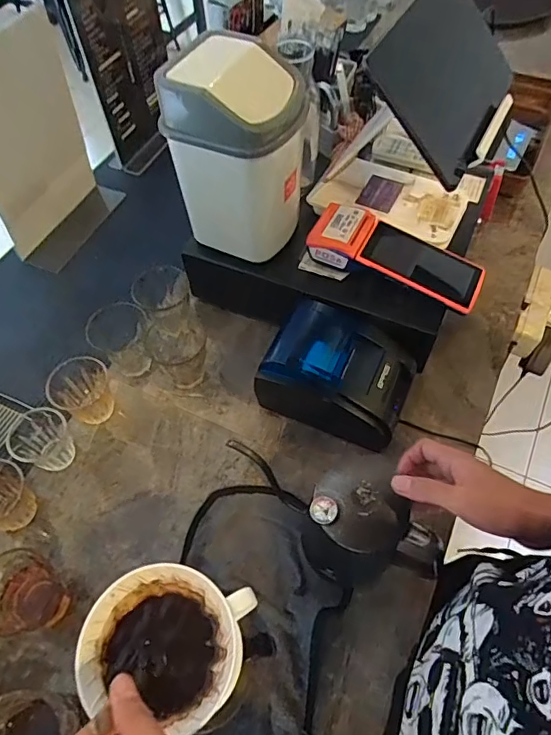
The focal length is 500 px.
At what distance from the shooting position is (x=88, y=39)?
753 millimetres

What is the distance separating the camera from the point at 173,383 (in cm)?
68.3

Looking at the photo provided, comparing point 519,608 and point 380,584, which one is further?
point 380,584

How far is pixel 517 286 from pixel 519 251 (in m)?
0.082

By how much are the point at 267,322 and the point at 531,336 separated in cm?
39.8

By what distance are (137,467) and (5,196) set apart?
48.5cm

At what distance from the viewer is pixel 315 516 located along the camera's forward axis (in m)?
0.444

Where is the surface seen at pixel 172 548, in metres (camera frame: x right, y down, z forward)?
(-0.119, 0.208, 0.566)

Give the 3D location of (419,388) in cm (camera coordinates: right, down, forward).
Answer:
(19.5, 2.8, 66.9)

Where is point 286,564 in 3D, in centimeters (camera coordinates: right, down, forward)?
(1.2, 21.9, 54.8)

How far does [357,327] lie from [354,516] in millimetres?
257

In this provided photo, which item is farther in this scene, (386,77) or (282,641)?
(386,77)

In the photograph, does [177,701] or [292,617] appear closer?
[177,701]

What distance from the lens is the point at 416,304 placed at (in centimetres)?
61.7

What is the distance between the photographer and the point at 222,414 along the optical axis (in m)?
0.661

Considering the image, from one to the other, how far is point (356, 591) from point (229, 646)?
0.222 m

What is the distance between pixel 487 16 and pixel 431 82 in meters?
0.191

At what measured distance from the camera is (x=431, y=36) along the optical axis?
2.257 feet

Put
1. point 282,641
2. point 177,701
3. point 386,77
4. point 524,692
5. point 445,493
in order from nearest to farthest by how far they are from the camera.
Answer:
point 524,692
point 177,701
point 445,493
point 282,641
point 386,77

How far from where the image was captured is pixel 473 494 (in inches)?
16.64

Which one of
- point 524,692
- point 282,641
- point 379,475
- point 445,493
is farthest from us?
point 379,475

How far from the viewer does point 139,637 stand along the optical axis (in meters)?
0.377

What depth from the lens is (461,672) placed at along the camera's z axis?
0.309m
